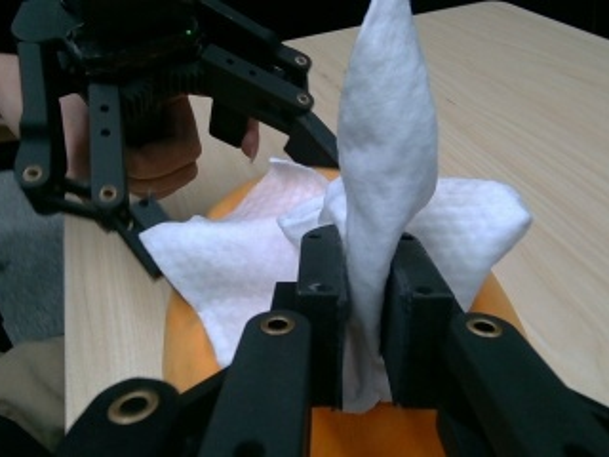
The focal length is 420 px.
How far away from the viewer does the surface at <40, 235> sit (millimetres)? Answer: Roughly 1311 millimetres.
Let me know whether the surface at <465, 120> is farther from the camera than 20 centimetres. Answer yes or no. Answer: Yes.
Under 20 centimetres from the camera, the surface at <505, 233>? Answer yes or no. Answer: Yes.
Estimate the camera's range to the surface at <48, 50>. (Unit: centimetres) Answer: Roughly 15.5 centimetres.
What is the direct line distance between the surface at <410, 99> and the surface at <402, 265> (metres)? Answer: Roughly 0.029 metres.
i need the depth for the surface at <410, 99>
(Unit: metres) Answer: Roughly 0.066 metres.
